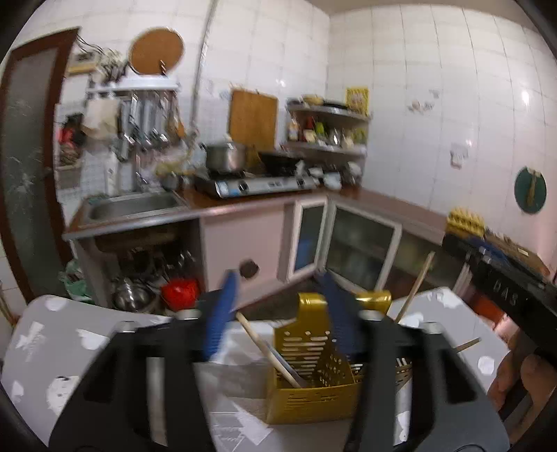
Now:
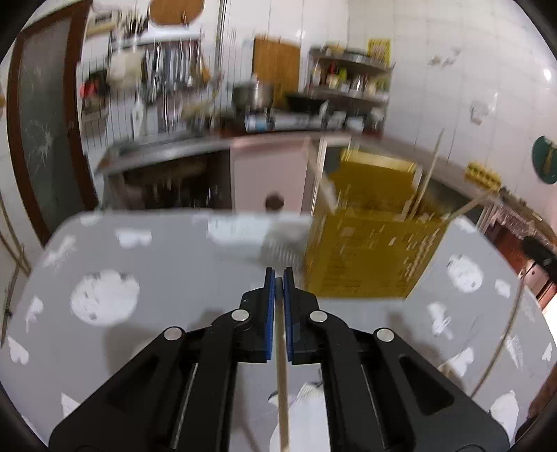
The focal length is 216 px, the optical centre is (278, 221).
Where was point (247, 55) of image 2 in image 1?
[223, 108]
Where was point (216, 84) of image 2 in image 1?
[191, 140]
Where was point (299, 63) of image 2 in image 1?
[276, 116]
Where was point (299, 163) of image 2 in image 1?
[273, 228]
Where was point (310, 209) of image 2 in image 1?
[286, 276]
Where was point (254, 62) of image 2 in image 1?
[231, 116]
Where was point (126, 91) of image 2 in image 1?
[101, 142]
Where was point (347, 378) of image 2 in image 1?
on the gripper
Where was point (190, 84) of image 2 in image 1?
[164, 139]
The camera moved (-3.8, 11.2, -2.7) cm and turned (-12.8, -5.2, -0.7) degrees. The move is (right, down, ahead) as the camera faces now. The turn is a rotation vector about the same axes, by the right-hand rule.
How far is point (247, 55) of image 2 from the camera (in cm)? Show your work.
Match in image 1: (223, 108)
Lens distortion: too large to triangulate
Depth by eye ~ 118.9 cm
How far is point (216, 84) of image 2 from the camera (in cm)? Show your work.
Match in image 1: (191, 140)
Lens distortion: too large to triangulate
Depth by eye ~ 116.5 cm
